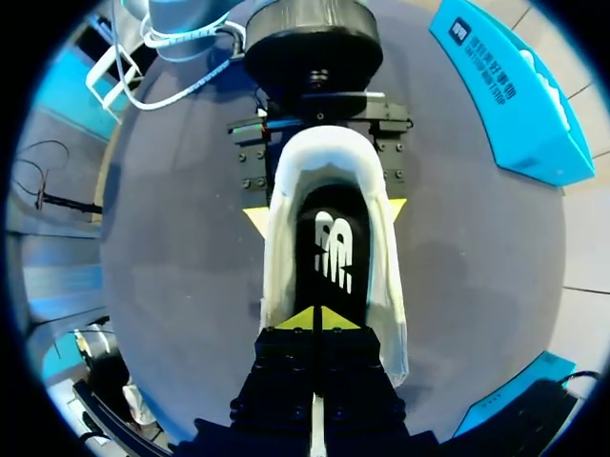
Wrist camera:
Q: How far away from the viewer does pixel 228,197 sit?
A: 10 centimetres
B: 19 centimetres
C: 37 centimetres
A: B
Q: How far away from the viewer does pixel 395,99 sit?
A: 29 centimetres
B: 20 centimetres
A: B
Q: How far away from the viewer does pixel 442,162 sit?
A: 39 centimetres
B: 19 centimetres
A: B
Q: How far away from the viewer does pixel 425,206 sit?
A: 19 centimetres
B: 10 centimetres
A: A
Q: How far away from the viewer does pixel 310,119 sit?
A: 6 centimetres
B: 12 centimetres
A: B
